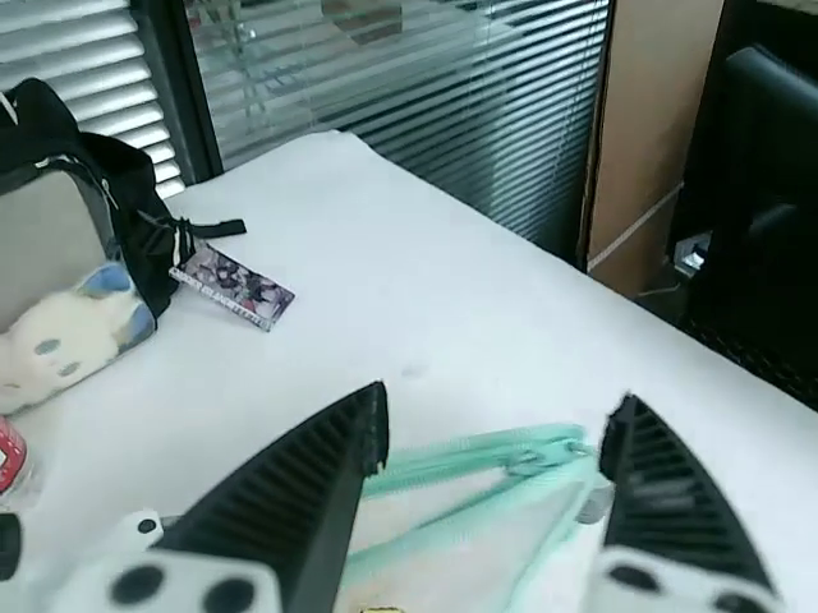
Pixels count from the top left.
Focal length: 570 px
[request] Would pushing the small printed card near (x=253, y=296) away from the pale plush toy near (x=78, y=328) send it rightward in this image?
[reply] yes
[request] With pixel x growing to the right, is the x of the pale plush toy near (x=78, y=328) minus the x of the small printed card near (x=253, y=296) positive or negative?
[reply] negative
